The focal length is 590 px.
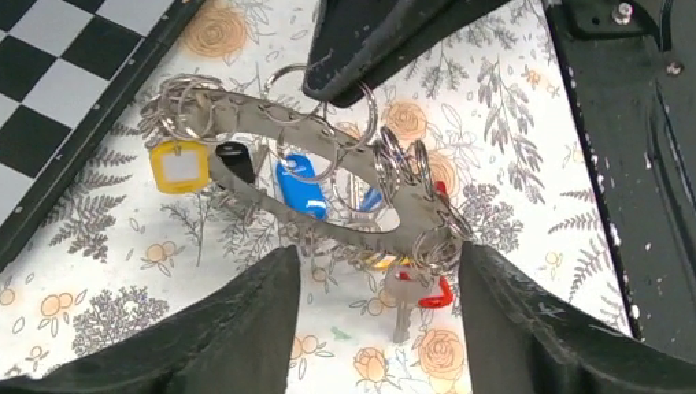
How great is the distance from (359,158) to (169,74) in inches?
9.23

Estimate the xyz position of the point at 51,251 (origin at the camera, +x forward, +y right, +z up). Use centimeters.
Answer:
(34.0, -16.5, -3.0)

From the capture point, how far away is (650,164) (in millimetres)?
377

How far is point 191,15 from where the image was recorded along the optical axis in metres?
0.385

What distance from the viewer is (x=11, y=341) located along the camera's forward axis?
322 millimetres

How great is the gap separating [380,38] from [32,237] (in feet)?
0.875

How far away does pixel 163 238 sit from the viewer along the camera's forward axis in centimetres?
34.6

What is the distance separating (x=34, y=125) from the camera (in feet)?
1.132

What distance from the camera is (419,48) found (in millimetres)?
171

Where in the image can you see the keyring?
(273, 114)

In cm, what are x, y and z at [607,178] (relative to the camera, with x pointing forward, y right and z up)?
(37.2, 16.9, 1.2)

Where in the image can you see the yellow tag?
(177,168)

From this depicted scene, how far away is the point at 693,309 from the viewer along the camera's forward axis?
34.3 cm

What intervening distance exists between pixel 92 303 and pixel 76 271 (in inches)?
0.82

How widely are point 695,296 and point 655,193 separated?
0.068 meters

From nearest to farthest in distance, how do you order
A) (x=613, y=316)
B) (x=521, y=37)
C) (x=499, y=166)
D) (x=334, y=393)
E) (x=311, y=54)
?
(x=311, y=54) < (x=334, y=393) < (x=613, y=316) < (x=499, y=166) < (x=521, y=37)

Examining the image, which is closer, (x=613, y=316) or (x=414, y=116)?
(x=613, y=316)

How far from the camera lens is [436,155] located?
0.373m

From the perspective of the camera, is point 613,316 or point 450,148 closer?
point 613,316
